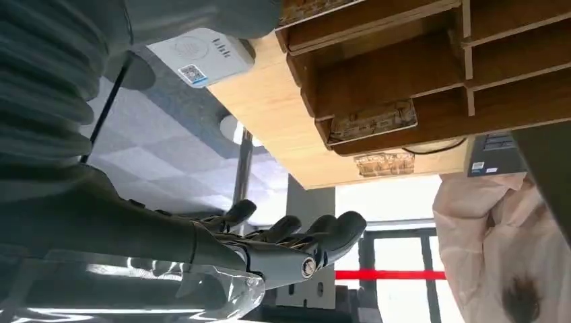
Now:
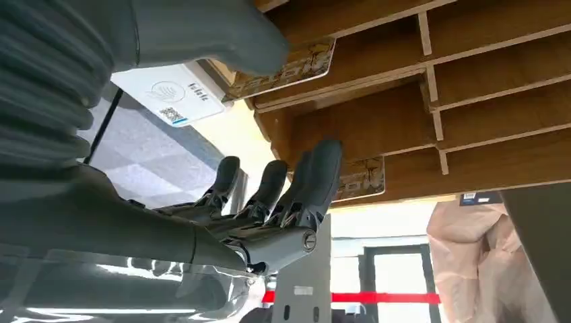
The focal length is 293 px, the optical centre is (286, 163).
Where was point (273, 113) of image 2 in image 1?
[303, 59]
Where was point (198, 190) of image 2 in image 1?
[201, 173]
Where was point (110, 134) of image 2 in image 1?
[113, 116]
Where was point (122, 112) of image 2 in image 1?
[125, 93]
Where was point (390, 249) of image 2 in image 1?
[390, 234]
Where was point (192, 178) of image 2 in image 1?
[195, 161]
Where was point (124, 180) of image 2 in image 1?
[126, 163]
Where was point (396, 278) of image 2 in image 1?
[395, 259]
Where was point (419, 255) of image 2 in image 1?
[418, 239]
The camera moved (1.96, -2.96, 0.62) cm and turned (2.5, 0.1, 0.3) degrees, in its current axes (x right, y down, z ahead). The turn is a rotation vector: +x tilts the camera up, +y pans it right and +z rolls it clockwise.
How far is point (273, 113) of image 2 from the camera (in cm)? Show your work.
In image 1: (303, 59)
Lens distortion: small
Without the rotation = (303, 59) rotated by (-2.5, -0.1, -0.3) degrees = (302, 73)
Parallax in y = 73 - 113 = -40 px
Pixels from centre = 73 - 163 = -90 px
Depth = (focal length * move down - pixels from centre * move ahead) / parallax = (293 * (-2.96) - (-90) * 0.62) / (-40) = (-867.28 - (-55.8)) / (-40) = -811.48 / (-40) = 20.3 cm
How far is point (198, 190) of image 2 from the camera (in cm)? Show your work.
In image 1: (201, 173)
Lens distortion: small
Without the rotation = (201, 173) rotated by (-2.5, -0.1, -0.3) degrees = (200, 186)
Parallax in y = 186 - 190 = -4 px, too small to triangulate
Depth by eye ~ 254.3 cm
